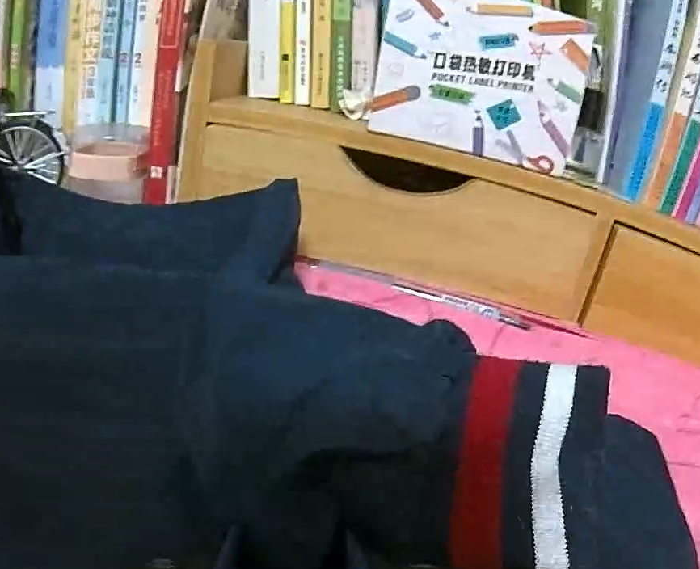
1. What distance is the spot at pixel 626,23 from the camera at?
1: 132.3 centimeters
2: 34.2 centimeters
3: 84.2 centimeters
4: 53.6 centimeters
2: 34.2 centimeters
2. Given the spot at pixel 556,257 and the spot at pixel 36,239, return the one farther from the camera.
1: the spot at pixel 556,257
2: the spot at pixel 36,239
1: the spot at pixel 556,257
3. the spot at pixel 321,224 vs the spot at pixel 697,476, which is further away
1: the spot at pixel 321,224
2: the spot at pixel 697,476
1: the spot at pixel 321,224
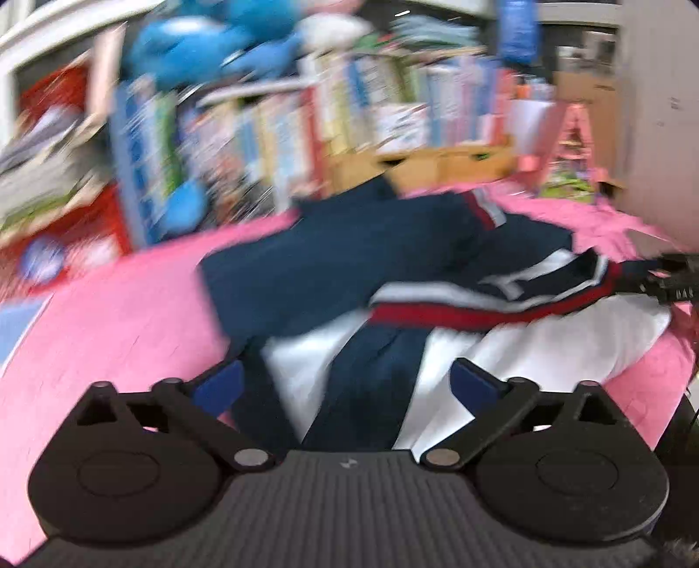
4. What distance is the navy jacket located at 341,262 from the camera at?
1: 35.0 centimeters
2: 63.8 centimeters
1: 35.0 centimeters
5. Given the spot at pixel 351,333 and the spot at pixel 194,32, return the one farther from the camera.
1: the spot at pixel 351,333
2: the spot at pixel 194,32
2: the spot at pixel 194,32
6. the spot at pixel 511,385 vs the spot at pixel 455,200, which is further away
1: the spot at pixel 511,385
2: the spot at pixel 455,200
2: the spot at pixel 455,200
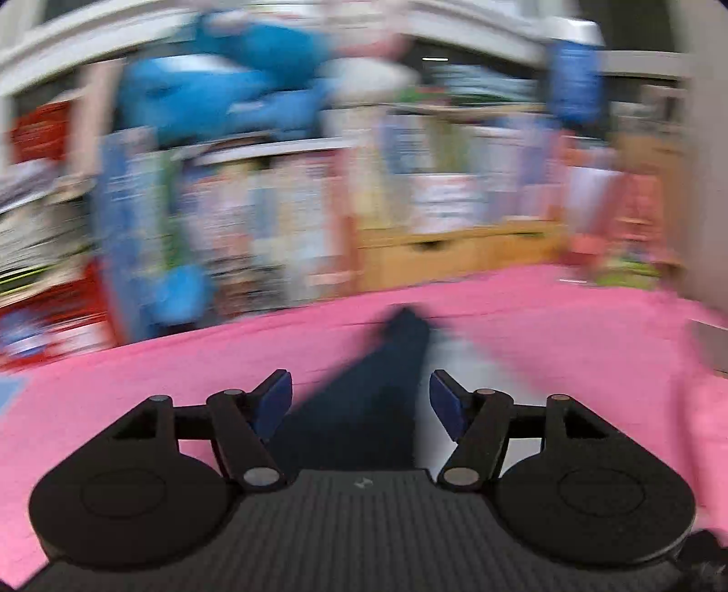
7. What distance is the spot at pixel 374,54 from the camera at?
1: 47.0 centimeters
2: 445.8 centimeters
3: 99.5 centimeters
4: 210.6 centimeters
1: 47.0 centimeters
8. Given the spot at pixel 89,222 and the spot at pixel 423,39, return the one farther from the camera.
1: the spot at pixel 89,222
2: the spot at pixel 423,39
2: the spot at pixel 423,39
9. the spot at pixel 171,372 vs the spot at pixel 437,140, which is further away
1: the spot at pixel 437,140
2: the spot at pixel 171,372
1: the spot at pixel 437,140
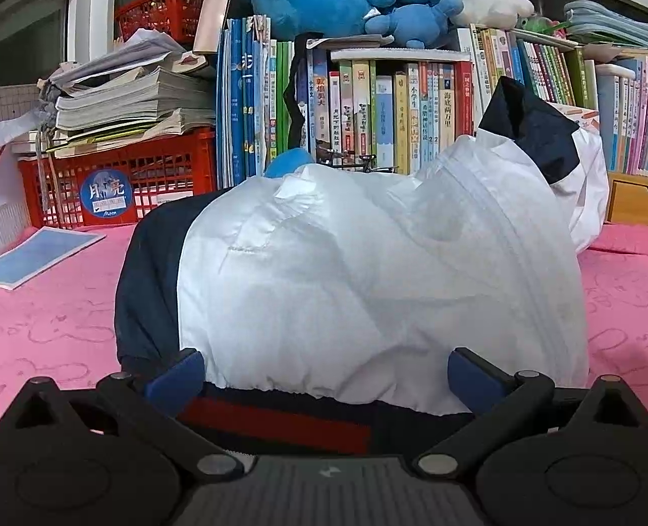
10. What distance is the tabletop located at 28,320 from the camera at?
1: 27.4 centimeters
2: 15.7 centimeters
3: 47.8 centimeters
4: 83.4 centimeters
1: 27.4 centimeters
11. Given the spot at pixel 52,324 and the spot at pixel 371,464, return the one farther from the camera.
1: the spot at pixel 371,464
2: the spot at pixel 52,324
2: the spot at pixel 52,324
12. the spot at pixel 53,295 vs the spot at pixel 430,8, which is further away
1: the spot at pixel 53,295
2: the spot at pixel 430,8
2: the spot at pixel 430,8
